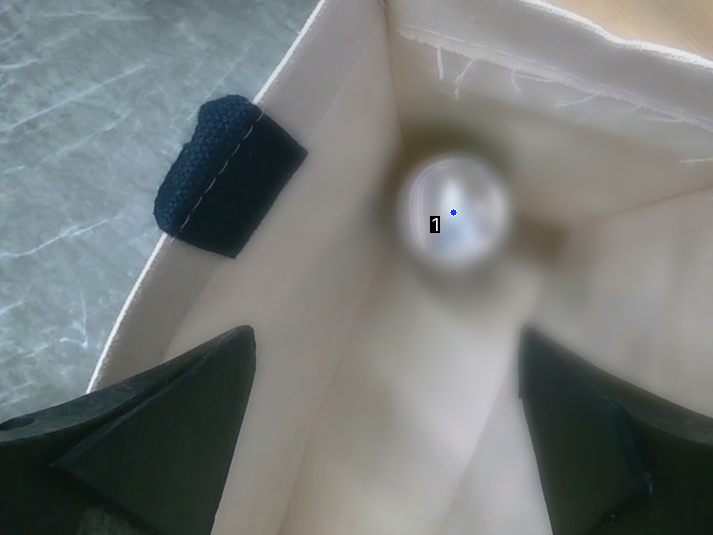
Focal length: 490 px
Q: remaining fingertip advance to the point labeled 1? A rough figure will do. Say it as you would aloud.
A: Eight centimetres.
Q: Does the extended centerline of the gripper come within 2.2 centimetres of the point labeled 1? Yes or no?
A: No.
